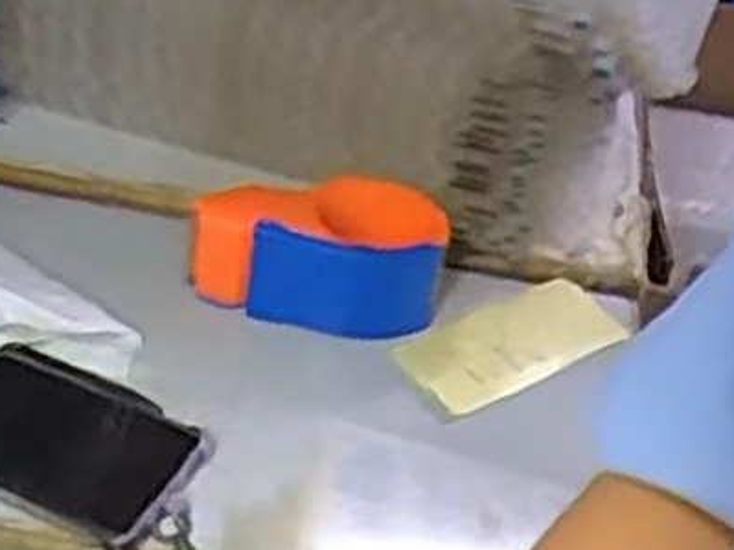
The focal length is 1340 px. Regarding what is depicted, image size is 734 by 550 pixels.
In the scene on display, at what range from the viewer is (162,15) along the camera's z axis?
0.802m

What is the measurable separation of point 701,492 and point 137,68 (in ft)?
1.850

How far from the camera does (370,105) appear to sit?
801 mm

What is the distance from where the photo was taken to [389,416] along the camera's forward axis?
27.96 inches

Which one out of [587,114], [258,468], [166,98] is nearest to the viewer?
[258,468]

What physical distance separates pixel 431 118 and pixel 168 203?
0.572 feet

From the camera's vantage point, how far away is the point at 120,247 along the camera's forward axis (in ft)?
2.619

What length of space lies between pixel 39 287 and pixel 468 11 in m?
0.284

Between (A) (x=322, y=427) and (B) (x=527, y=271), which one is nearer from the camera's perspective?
(A) (x=322, y=427)

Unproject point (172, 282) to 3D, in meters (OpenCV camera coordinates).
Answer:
(-0.112, 0.004, 0.770)

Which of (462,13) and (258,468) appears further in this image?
(462,13)

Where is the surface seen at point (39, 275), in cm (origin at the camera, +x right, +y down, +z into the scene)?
(-18.5, 0.0, 75.6)

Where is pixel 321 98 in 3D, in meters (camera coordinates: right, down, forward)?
(-0.028, -0.107, 0.806)

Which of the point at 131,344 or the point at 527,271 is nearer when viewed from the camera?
the point at 131,344

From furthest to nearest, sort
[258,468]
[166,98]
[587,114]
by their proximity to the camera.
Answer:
[166,98], [587,114], [258,468]

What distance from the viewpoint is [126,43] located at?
2.716 ft

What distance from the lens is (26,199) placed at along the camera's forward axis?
2.711 feet

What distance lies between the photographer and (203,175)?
0.861 metres

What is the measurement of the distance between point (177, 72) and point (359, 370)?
0.219 m

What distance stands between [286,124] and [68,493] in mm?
272

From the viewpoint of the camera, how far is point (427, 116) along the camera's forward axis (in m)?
0.797

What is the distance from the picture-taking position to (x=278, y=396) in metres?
0.722

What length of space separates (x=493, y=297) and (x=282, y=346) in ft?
0.434
